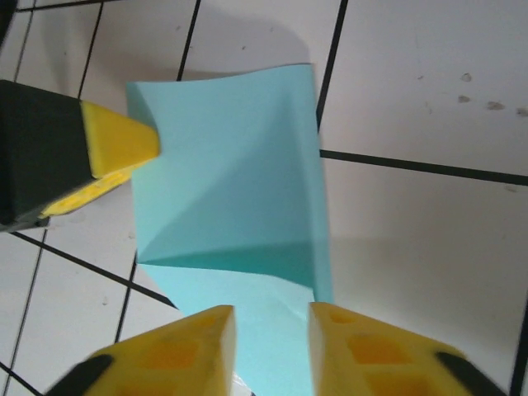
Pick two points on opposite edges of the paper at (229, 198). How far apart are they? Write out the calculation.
Physical size: about 16.7 cm
Opposite edges: (220, 79), (243, 379)
Size in pixels = sqrt((243 - 220)^2 + (379 - 79)^2) = 301 px
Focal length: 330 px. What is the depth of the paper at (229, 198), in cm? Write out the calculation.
Depth = focal length * physical size / size in pixels = 330 * 16.7 / 301 = 18.3 cm
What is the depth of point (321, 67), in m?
0.170
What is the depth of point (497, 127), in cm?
13.3
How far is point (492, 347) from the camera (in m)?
0.124
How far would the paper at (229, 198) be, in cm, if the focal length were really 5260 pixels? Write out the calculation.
Depth = focal length * physical size / size in pixels = 5260 * 16.7 / 301 = 291.8 cm
